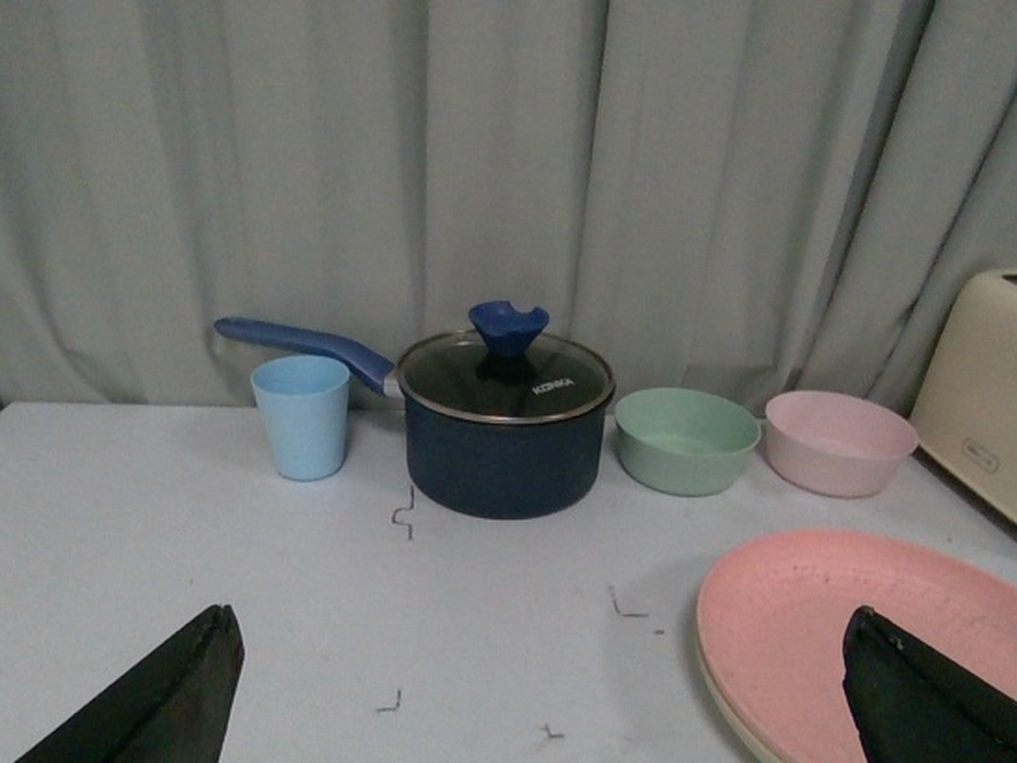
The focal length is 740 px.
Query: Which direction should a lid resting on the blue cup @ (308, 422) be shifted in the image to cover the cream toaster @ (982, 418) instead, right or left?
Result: Right.
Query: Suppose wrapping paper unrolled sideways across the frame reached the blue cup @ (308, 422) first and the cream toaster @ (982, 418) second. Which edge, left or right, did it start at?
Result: Left.
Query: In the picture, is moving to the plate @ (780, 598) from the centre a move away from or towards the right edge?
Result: Towards.
